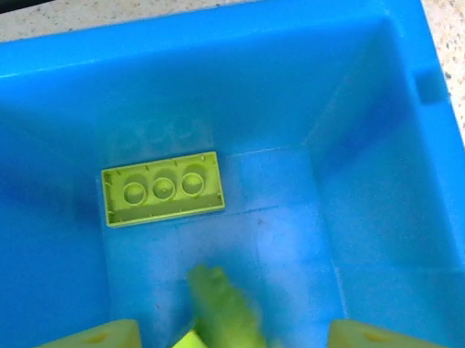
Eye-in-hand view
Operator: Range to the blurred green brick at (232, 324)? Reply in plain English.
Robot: Seen from the camera, the blurred green brick at (232, 324) lies at a depth of 15.5 cm.
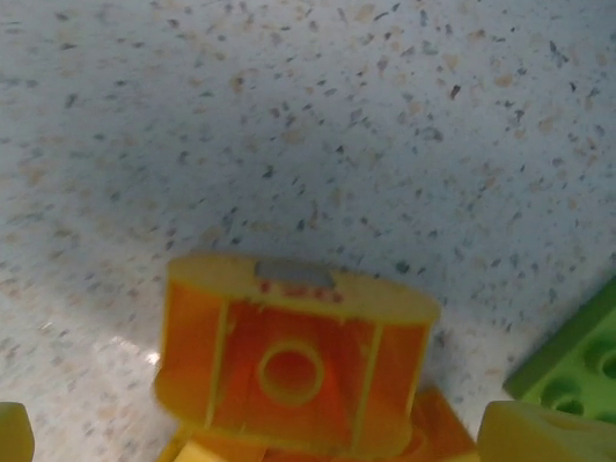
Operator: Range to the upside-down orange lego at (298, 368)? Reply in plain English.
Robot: Seen from the camera, the upside-down orange lego at (298, 368) lies at a depth of 9.5 cm.
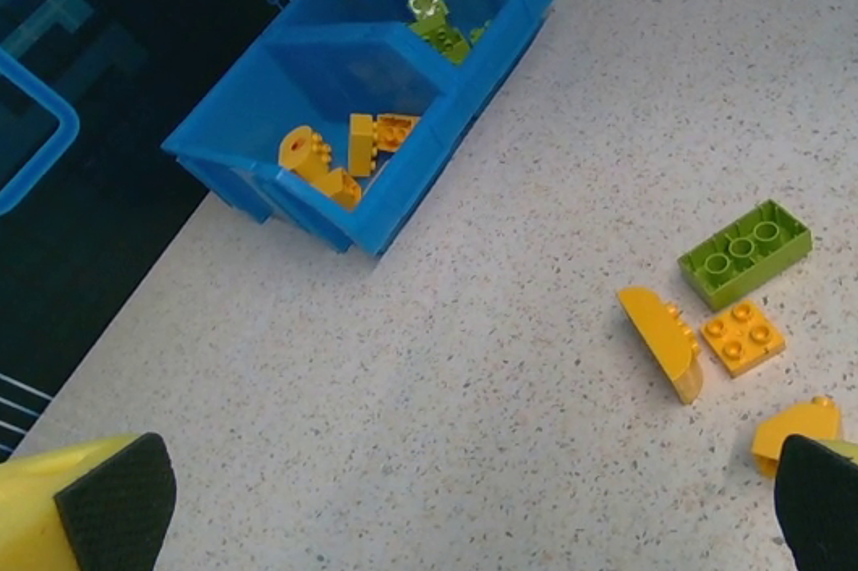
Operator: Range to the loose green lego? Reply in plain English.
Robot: Seen from the camera, the loose green lego lies at a depth of 35.5 cm.
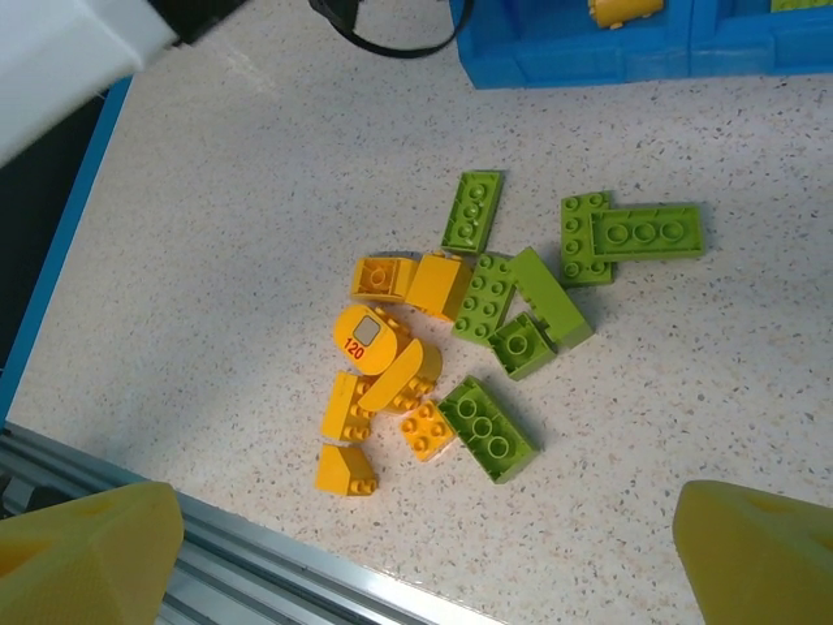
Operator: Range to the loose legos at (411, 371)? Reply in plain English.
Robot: Seen from the camera, the loose legos at (411, 371) lies at a depth of 34.5 cm.
